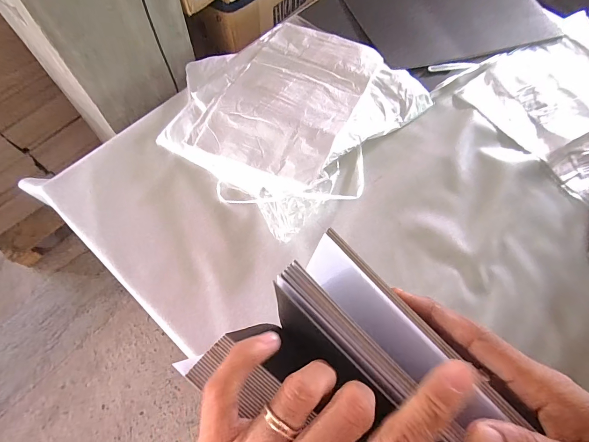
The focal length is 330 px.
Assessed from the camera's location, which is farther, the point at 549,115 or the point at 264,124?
the point at 549,115

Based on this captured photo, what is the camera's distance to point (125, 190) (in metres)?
0.59

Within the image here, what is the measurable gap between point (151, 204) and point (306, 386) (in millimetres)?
526

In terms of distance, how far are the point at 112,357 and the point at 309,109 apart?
44.75 inches

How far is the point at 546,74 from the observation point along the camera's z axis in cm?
76.2

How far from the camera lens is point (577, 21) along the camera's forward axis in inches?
31.76

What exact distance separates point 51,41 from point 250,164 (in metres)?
0.39

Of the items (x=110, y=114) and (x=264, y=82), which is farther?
(x=110, y=114)

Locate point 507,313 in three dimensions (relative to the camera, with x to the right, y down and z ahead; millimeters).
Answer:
(366, 158, 563)

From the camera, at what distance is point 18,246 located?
4.010ft

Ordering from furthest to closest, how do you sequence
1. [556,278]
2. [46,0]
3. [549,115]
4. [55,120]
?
[55,120] > [549,115] > [556,278] > [46,0]

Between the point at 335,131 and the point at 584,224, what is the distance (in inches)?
19.55

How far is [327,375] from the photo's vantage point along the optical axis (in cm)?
15.8

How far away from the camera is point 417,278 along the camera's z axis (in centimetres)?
57.9

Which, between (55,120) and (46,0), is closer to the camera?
(46,0)

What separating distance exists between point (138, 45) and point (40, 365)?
115.6 centimetres

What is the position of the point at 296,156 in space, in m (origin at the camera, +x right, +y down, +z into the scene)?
(0.003, -0.116, 0.589)

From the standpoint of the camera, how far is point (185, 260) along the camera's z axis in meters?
0.56

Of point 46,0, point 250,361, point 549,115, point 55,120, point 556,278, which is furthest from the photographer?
point 55,120

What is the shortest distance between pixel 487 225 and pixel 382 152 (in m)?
0.24

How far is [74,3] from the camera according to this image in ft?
1.79

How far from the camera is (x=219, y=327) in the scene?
1.682ft

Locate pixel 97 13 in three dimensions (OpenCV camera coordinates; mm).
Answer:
(-348, -366, 580)
